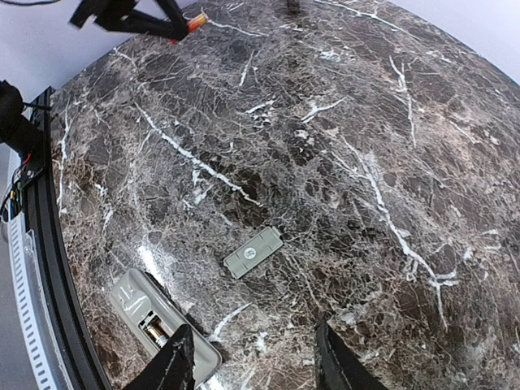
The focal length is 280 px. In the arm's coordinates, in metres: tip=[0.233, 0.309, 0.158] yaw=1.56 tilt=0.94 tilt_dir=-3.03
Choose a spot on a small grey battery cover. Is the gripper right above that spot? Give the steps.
Small grey battery cover: at (266, 243)
Going straight down, the gripper lands at: (282, 331)
Error right in the image ≈ -0.013 m
Error up in the image ≈ 0.083 m
Image right, in the arm's axes = (cos(yaw), sin(yaw)) = (cos(1.56), sin(1.56)) = (0.011, 1.000)
Image up, in the arm's axes = (-sin(yaw), cos(yaw)) = (-1.000, 0.011)
Move = error right × image right + error up × image up = -0.013 × (0.011, 1.000) + 0.083 × (-1.000, 0.011) = (-0.083, -0.012) m
New position = tip + move = (0.233, 0.309) + (-0.083, -0.012) = (0.150, 0.297) m
Distance to move = √((-0.083)² + (-0.012)²) = 0.084 m
Lined up (within 0.02 m)? 0.084 ≥ 0.02, so no
